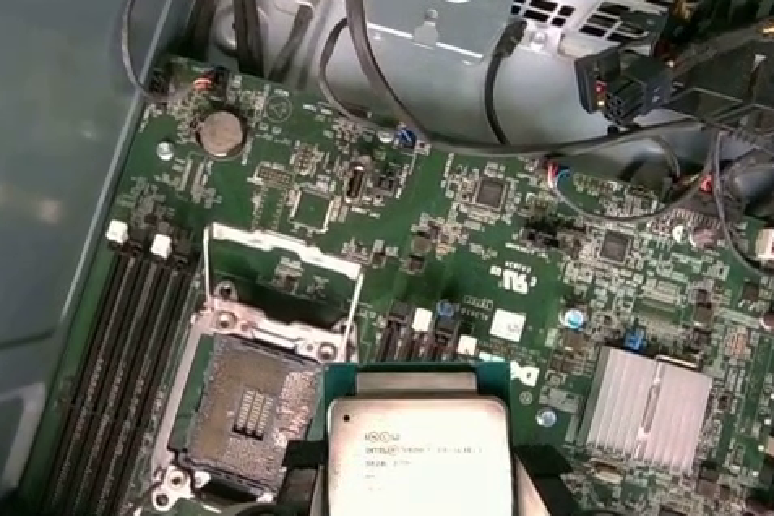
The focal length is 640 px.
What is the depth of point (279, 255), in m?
0.286
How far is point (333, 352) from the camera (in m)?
0.275
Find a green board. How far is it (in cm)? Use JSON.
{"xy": [640, 283], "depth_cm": 27.8}
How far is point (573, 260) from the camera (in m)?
0.280
